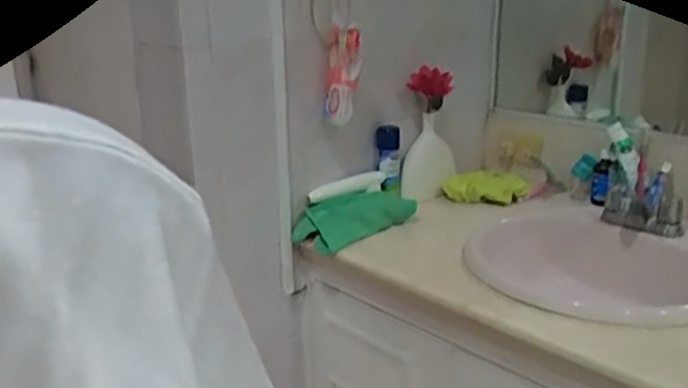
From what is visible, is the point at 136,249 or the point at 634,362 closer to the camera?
the point at 136,249

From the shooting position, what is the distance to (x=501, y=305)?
3.675ft

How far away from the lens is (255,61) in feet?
4.46

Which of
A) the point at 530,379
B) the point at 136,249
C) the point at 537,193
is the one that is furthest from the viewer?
the point at 537,193

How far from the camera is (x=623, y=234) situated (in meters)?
1.38

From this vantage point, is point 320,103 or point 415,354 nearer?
point 415,354

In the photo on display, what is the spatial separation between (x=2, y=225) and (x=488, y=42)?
1.87 m

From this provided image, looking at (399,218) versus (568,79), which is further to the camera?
(568,79)

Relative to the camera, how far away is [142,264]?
17.6cm

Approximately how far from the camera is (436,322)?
47.96 inches

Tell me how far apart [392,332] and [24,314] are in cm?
119.9

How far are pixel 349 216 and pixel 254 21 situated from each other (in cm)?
43.7

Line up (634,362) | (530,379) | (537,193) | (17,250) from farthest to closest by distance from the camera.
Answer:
(537,193)
(530,379)
(634,362)
(17,250)

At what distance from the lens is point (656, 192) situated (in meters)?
1.49

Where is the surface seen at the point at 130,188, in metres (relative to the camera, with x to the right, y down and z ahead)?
(-0.056, -0.002, 0.183)

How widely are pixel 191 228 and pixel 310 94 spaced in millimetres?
1261

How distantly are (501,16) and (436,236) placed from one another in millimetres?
750

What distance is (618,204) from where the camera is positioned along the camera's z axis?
137.3 cm

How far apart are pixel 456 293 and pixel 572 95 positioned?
1149 millimetres

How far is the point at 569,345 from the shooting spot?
1020mm

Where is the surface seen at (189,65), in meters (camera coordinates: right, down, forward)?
(-0.272, -0.226, 1.223)

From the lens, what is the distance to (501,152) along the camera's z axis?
187.7 centimetres

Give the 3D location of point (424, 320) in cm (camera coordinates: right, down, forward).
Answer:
(14.4, 22.6, 124.2)
